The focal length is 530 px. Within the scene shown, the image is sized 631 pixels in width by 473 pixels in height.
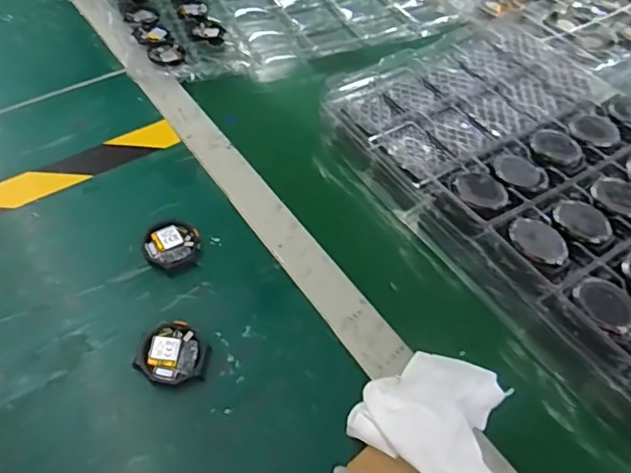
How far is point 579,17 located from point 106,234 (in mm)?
694

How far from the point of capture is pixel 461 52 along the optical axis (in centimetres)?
64.5

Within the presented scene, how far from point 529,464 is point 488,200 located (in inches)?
8.92

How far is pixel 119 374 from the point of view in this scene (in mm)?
388

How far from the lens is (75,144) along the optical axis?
51.9cm

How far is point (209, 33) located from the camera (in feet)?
2.169

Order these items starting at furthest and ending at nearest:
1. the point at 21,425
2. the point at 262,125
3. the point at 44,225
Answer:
the point at 262,125 > the point at 44,225 > the point at 21,425

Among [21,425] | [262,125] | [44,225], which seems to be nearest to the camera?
[21,425]

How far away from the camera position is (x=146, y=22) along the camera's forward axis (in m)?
0.647

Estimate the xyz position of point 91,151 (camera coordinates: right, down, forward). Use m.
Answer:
(-0.232, -0.088, 0.519)

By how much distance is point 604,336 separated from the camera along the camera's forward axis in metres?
0.422

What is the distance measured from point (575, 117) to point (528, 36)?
153 millimetres

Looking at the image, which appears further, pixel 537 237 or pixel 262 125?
pixel 262 125

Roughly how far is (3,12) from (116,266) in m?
0.466

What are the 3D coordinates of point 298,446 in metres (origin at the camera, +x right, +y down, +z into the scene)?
(-0.014, 0.145, 0.380)

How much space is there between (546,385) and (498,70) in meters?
0.347

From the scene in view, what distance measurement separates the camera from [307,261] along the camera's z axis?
0.474m

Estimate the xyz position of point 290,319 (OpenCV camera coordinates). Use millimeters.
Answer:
(-23, 67, 443)

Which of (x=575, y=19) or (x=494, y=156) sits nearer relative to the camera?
(x=494, y=156)

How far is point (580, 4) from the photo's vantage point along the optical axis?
80.2cm

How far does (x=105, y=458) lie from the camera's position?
0.355 metres

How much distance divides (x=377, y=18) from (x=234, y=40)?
0.648ft

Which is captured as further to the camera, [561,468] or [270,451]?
[561,468]
